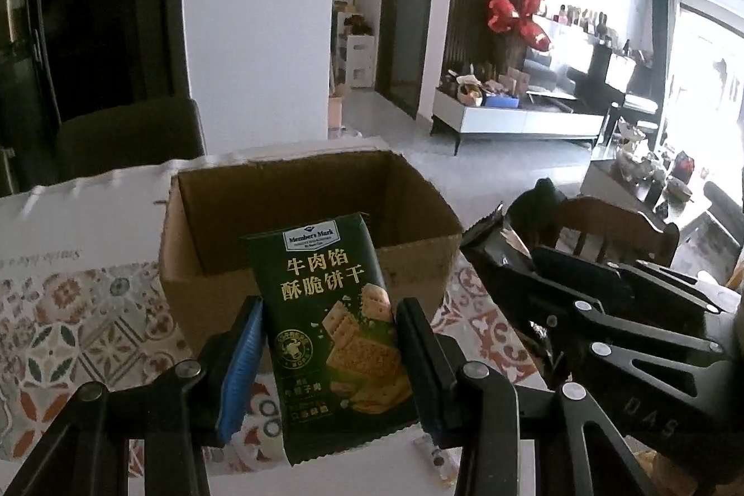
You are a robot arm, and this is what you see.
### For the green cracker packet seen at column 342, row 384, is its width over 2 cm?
yes

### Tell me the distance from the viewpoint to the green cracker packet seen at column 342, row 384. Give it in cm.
Depth: 10.2 cm.

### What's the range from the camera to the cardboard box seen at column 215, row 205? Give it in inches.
Its depth is about 13.4 in.

